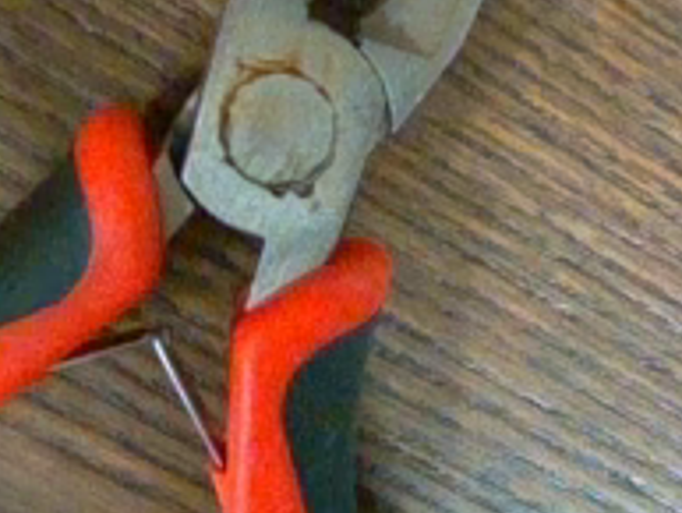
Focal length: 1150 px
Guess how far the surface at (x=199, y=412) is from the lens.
8.8 cm
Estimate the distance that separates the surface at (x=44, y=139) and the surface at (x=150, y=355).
1.8 cm
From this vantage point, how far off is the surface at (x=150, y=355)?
8.7 cm
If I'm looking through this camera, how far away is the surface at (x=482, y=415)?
9.0 cm
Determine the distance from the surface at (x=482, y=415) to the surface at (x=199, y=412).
2.2 cm
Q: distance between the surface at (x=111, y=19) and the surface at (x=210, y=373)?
2.7 cm
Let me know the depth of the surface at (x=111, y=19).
8.2 cm
